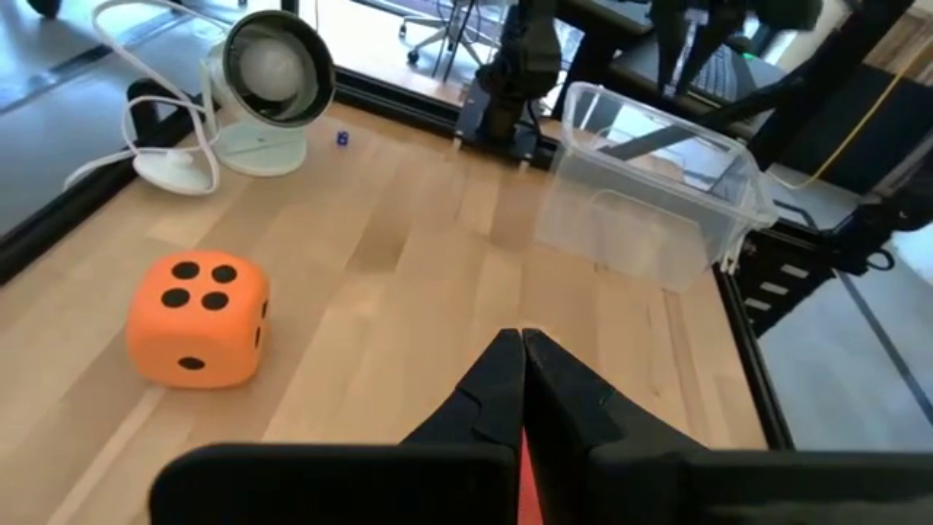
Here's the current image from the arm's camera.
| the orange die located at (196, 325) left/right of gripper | left |
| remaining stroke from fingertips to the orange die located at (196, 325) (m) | 0.188 |
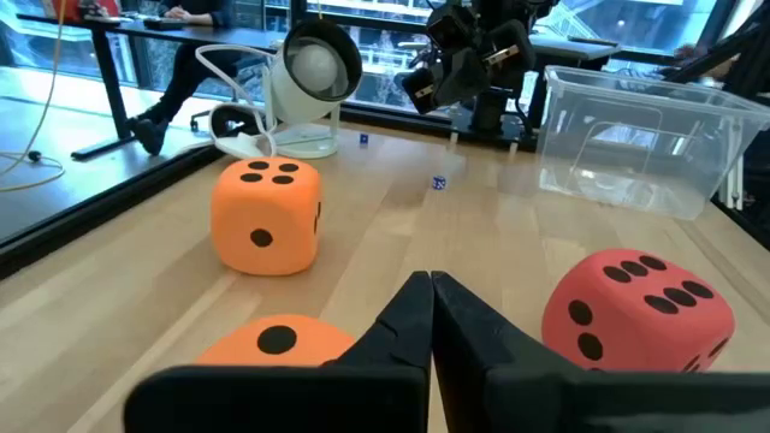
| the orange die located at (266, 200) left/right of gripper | left |
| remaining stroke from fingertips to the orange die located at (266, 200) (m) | 0.238 |
